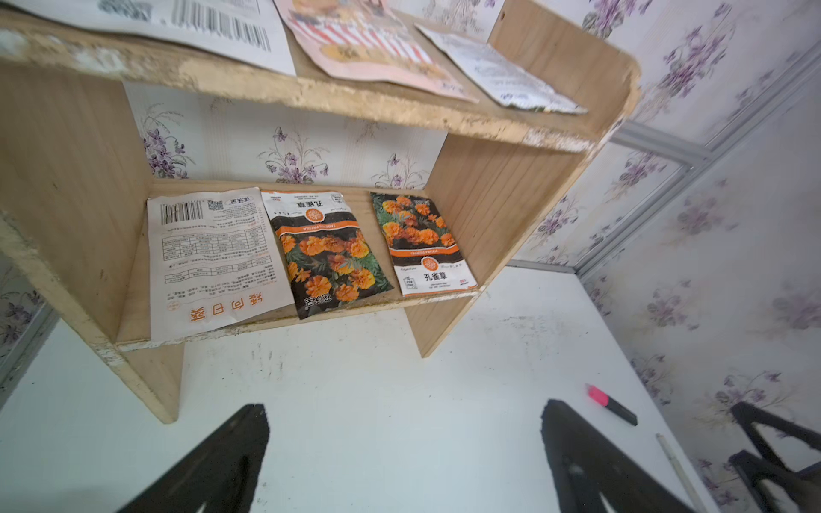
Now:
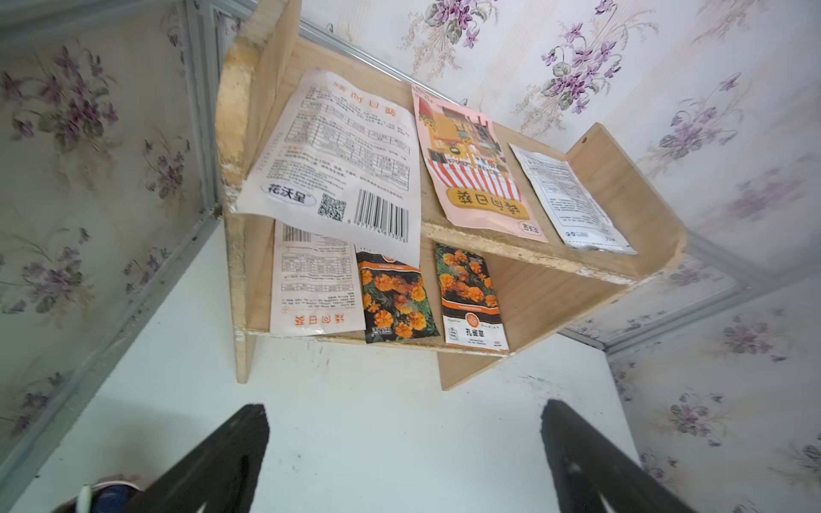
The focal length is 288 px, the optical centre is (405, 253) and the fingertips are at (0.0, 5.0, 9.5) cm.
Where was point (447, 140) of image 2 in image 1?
[322, 8]
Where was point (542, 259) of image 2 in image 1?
[477, 123]
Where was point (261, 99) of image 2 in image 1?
out of view
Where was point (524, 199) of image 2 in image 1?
[439, 65]
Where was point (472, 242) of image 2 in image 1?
[370, 104]
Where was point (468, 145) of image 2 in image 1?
[352, 11]
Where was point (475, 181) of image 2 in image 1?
[365, 40]
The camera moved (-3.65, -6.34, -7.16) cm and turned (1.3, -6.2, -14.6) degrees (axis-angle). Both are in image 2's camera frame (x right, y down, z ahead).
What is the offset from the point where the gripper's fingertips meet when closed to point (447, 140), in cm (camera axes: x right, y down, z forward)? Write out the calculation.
Match in image 1: (322, 8)
Lens distortion: small
Corrected for the turn = (322, 8) rotated by (-1.3, 6.2, 14.6) degrees = (417, 13)
Disparity in y = 13 - 140 = -127 px
Pixels from centre = 13 - 253 = -240 px
Depth = (focal length × move down - pixels from centre × move ahead) / disparity = (288 × (-6.34) - (-240) × (-7.16)) / (-127) = (-1825.92 - 1718.4) / (-127) = -3544.32 / (-127) = 27.9 cm
Right of the camera ≈ 4.1 cm
Down from the camera ≈ -10.2 cm
Offset = (right, down, depth) - fingertips = (4.1, -10.2, 27.9) - (0.0, 5.0, 9.5) = (4.1, -15.2, 18.4) cm
Is that point where the fingertips would close? no
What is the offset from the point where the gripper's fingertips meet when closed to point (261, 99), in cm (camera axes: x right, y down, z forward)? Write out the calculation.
Match in image 1: out of view, so can't triangulate
Estimated depth ≈ 17.0 cm
Right of the camera ≈ -8.5 cm
Down from the camera ≈ -8.5 cm
Offset = (right, down, depth) - fingertips = (-8.5, -8.5, 17.0) - (0.0, 5.0, 9.5) = (-8.5, -13.5, 7.5) cm
Is that point where the fingertips would close? no
